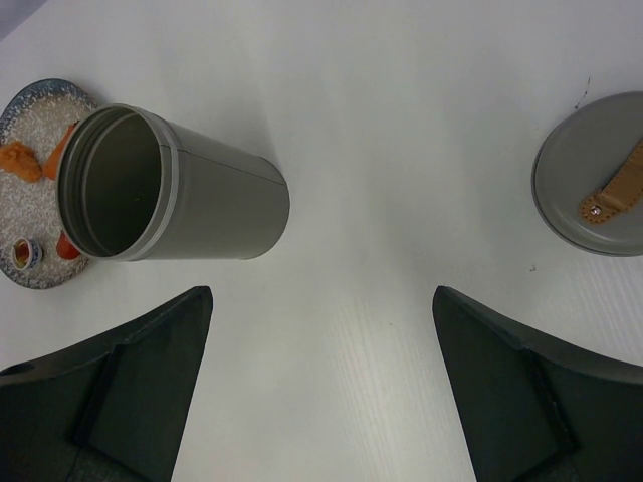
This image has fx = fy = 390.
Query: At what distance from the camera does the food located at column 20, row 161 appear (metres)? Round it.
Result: 0.50 m
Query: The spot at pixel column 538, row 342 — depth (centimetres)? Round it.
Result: 9 cm
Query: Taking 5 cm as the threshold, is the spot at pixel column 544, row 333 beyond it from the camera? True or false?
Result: True
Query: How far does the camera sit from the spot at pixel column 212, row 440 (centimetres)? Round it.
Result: 41 cm
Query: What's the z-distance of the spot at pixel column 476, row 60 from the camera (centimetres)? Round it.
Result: 31 cm
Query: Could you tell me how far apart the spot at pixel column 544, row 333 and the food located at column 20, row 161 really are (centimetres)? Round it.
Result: 62 cm
